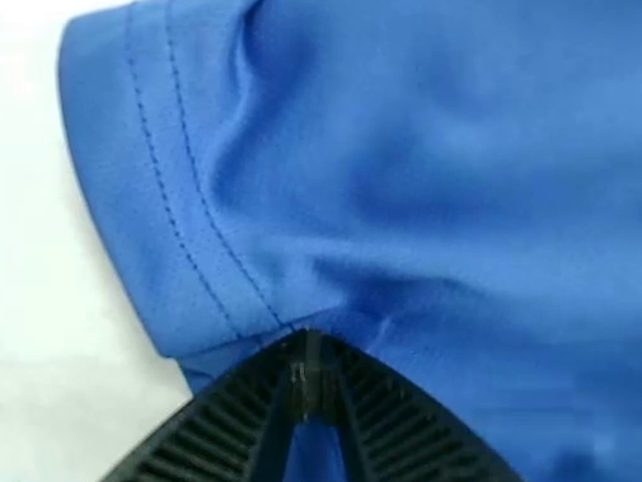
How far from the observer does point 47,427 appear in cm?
13.6

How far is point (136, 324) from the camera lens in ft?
0.425

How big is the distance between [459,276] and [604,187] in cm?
3.5

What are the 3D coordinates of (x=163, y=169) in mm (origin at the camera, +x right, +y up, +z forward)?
(-31, 14, 115)

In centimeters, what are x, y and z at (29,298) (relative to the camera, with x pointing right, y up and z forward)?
(-6.5, -1.3, 13.2)

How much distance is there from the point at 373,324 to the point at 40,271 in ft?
0.245

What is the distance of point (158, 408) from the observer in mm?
132

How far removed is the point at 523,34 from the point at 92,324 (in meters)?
0.110

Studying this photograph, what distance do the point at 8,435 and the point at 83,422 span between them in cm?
1.9

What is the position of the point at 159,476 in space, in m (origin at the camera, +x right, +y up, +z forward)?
(-0.024, -0.034, 0.084)

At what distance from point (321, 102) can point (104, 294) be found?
6.3cm

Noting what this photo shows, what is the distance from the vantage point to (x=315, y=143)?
11.6 cm

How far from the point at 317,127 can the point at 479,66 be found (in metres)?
0.034

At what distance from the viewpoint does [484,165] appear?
0.115 meters

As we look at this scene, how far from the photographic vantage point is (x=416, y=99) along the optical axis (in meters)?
0.115

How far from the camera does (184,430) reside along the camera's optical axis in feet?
0.303

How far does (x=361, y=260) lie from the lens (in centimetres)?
11.7

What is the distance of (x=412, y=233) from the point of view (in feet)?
0.385
